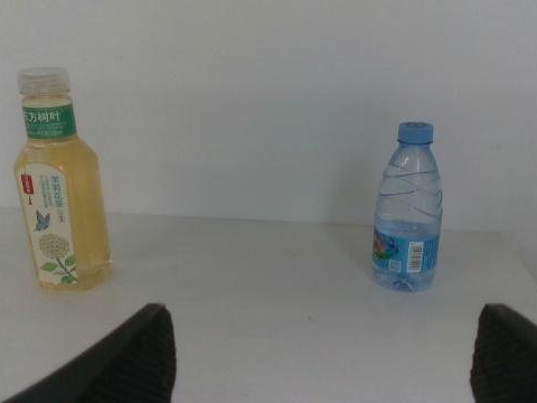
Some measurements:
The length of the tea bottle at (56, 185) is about 21 centimeters.
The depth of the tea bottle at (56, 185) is 44 centimeters.
